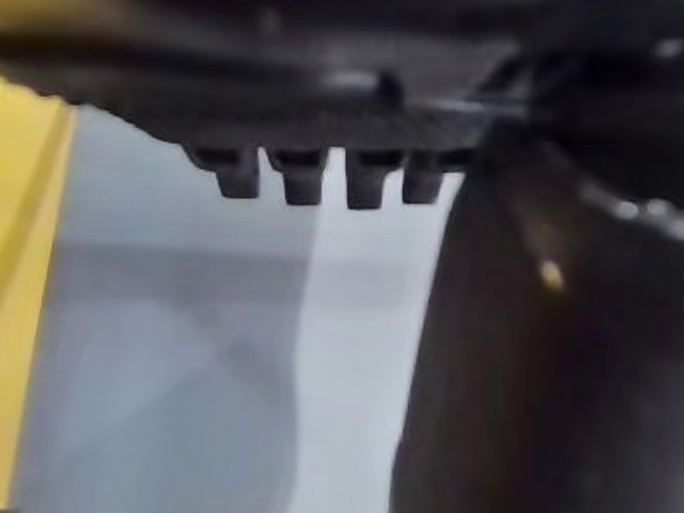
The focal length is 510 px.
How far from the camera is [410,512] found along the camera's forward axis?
0.07m

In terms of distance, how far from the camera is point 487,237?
0.06 m

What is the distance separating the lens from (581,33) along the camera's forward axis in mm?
48

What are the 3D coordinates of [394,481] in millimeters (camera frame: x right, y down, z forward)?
(8, 34, 78)

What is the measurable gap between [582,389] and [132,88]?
5.7 cm

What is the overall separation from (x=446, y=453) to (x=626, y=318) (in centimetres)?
3.1

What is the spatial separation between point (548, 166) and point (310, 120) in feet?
0.09

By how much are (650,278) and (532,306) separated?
0.44 inches

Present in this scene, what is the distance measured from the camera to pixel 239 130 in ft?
0.22

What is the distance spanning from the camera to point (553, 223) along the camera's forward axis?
5.2 cm

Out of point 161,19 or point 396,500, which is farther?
point 396,500

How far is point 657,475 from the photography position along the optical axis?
0.05 metres

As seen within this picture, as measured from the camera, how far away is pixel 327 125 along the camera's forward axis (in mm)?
64

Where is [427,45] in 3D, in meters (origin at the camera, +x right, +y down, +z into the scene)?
(0.008, -0.020, 0.049)

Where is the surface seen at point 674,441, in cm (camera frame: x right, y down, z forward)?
(3.2, 1.8, 5.1)

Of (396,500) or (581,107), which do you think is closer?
(581,107)

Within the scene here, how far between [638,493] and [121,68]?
0.226 ft

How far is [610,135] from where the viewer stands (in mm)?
56

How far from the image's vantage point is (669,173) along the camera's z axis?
53 millimetres

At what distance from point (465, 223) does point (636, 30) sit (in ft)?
0.09
